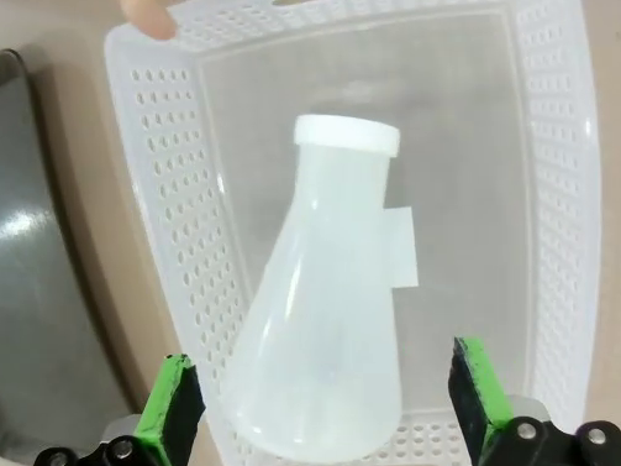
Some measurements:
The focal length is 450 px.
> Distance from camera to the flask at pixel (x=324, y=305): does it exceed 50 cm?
no
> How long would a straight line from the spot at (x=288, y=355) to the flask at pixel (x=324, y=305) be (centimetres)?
3.1 cm
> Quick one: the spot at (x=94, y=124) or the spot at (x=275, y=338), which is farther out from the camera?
the spot at (x=94, y=124)
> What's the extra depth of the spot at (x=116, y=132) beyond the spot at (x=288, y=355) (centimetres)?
6.4 cm
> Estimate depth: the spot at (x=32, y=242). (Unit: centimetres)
31.8 cm
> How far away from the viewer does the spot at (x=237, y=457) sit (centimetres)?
26.4 cm
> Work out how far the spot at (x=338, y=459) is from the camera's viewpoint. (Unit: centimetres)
21.6 cm
